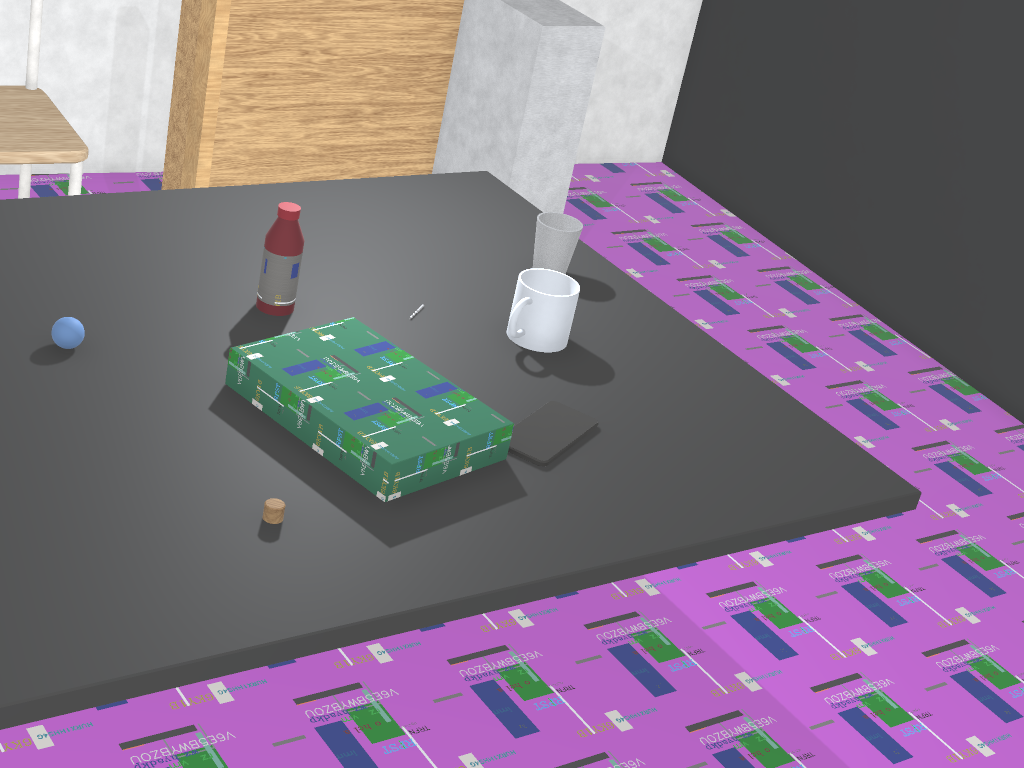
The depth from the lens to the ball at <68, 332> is 2.08 m.
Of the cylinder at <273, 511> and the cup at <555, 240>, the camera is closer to the cylinder.
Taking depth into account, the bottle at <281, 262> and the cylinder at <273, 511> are 0.51 m apart.
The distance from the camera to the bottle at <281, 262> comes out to 2.26 m.
